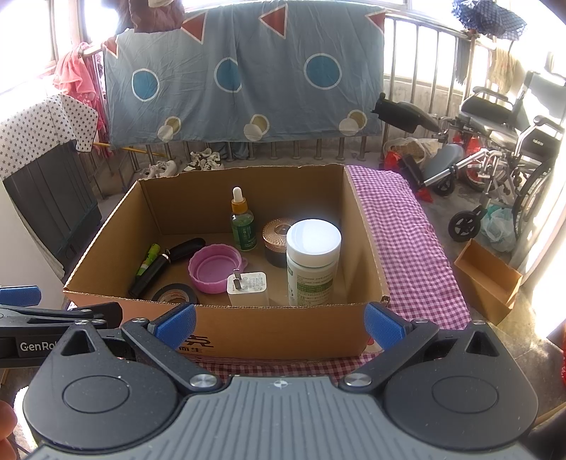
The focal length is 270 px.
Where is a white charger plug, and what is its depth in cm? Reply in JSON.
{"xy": [248, 288], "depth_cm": 26.9}
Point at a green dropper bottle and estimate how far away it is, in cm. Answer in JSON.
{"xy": [242, 221], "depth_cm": 34.4}
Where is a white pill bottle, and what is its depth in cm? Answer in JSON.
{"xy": [313, 262], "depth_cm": 22.7}
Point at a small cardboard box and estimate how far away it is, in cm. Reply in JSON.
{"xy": [488, 280], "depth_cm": 82.6}
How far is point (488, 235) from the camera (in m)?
0.93
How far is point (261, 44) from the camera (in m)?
1.11
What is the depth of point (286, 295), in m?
0.32
